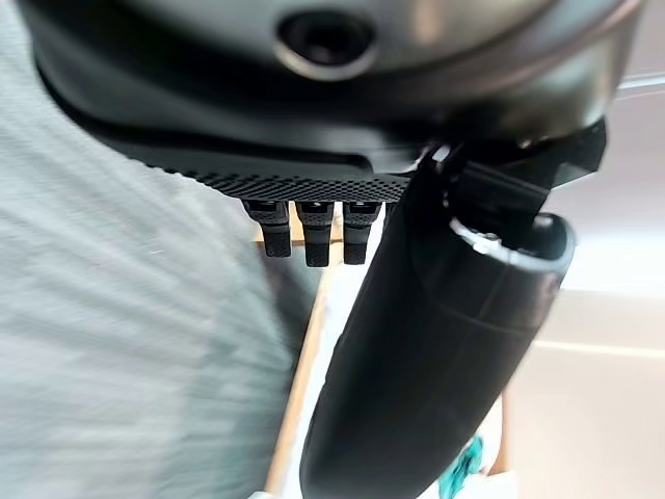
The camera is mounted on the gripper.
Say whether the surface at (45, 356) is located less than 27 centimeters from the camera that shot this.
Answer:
No.
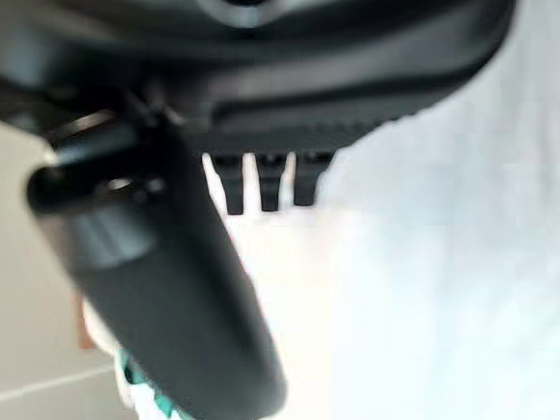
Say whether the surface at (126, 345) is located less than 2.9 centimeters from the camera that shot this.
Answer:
No.
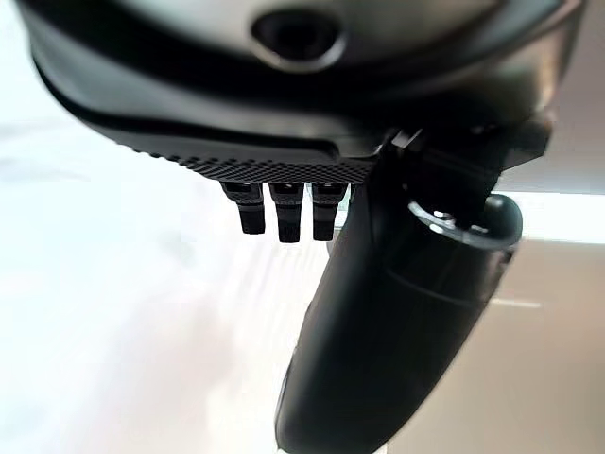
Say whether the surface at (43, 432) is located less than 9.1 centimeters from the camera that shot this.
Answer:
No.
